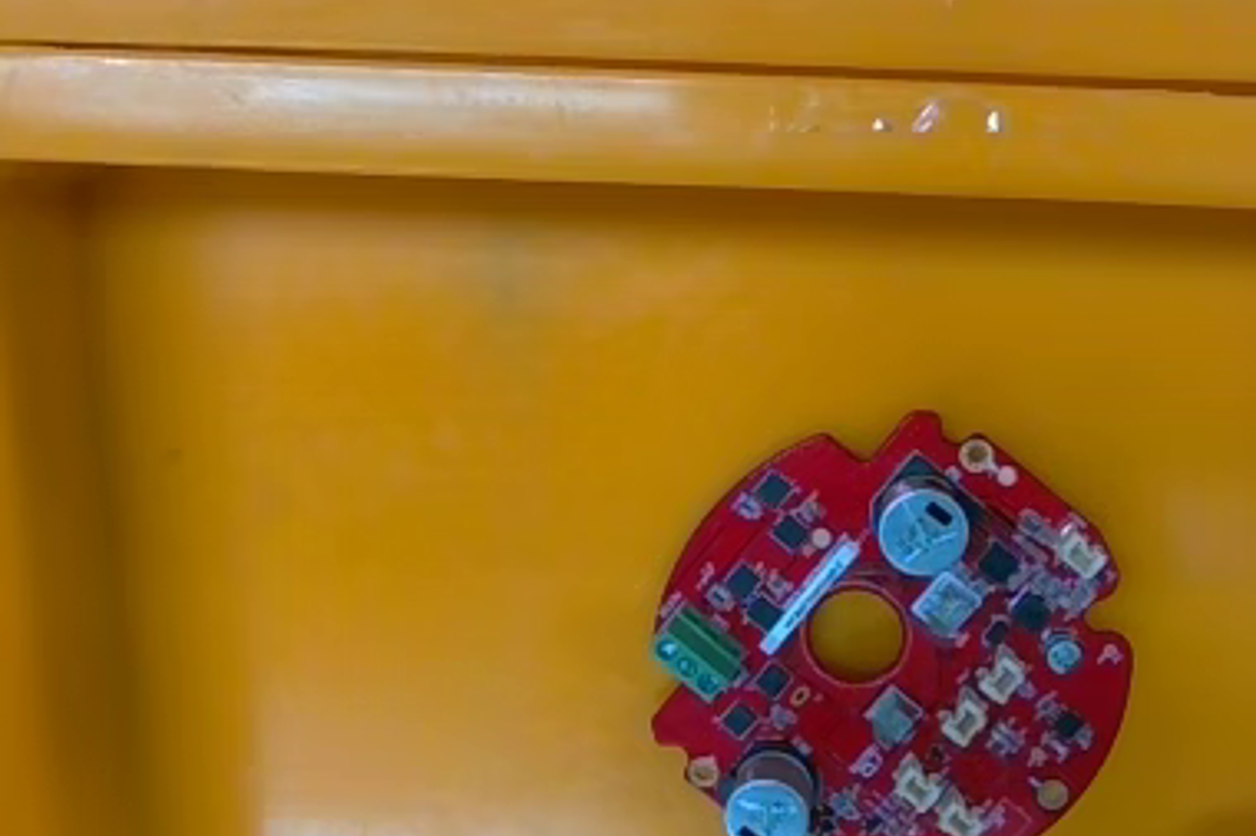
[request] Distance between the red circuit board seen at (1026,576) and the yellow bin seen at (394,209) please
[reply] Somewhere around 13.7 centimetres.
[request] Range to the red circuit board seen at (1026,576)?
[reply] It's about 24.8 centimetres away.
[request] How wide should I open the fingers to get around the red circuit board seen at (1026,576)?
[reply] Close to 9.0 centimetres.
[request] How far is the yellow bin from me, looking through this camera?
[reply] About 23.9 centimetres from the camera.
